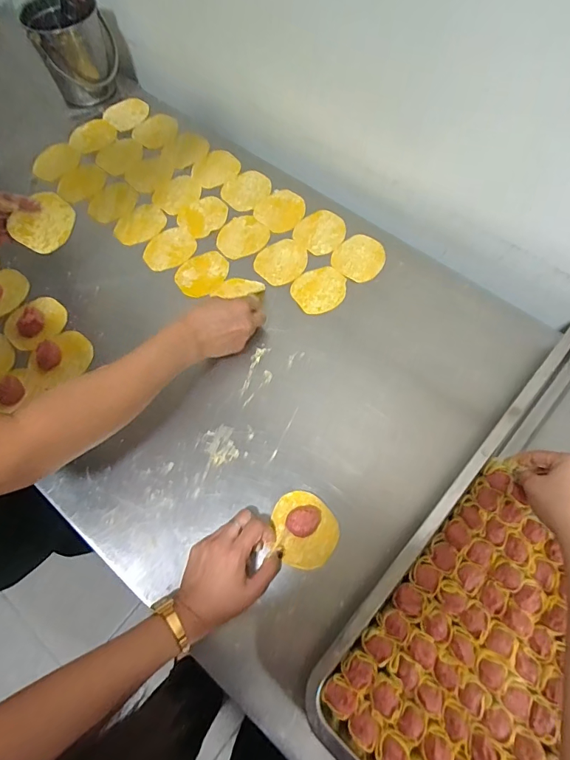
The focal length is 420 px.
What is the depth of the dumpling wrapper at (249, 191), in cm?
72.0
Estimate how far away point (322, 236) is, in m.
0.676
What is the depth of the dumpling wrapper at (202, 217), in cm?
70.1
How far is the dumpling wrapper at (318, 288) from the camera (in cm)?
63.4
